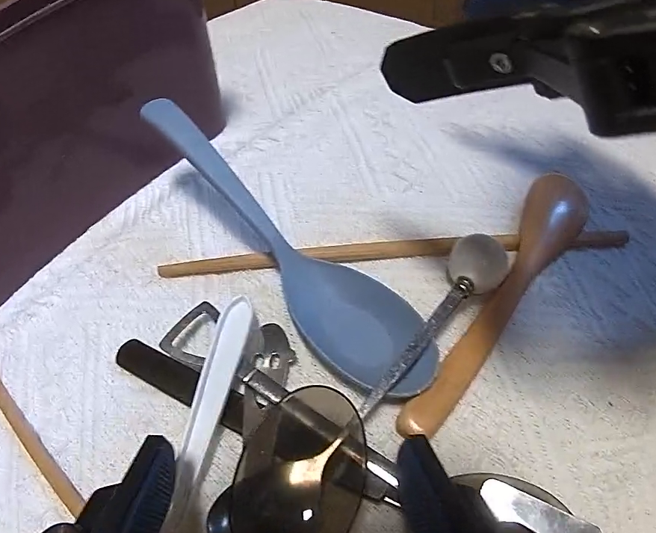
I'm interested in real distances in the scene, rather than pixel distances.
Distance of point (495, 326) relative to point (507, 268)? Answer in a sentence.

In the real scene, point (507, 268) and point (495, 326) are separated by 2.2 centimetres, point to point.

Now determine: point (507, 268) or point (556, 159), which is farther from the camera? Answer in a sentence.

Between point (507, 268) and point (556, 159), the greater distance from the camera belongs to point (556, 159).

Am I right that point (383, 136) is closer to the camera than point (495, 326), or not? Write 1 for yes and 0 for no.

0

